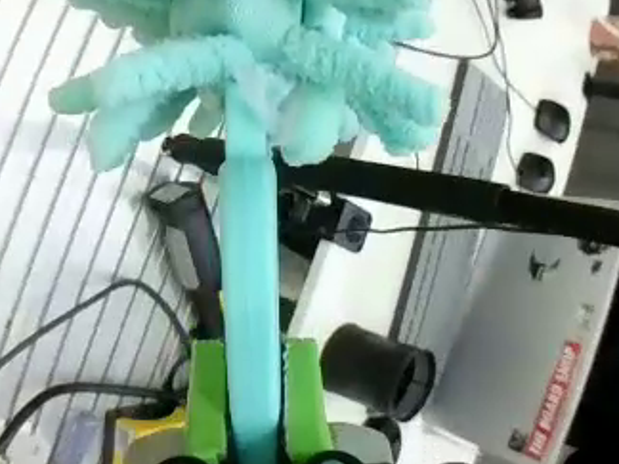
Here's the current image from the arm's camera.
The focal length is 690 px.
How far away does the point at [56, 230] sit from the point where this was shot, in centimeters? 57.6 centimeters or so.
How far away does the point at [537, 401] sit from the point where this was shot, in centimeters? 80.0 centimeters or so.
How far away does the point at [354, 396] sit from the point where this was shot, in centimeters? 71.6 centimeters or so.
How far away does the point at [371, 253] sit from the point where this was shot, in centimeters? 76.5 centimeters or so.
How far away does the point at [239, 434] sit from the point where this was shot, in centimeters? 12.2 centimeters or so.
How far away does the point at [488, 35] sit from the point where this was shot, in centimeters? 84.1 centimeters or so.
